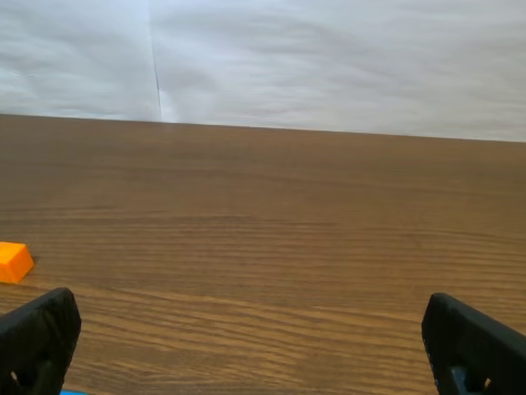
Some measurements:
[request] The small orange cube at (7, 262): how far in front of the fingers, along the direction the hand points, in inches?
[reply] ~7.0 inches.
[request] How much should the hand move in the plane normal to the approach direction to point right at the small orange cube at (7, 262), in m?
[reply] Left: 0.220 meters, down: 0.126 meters.
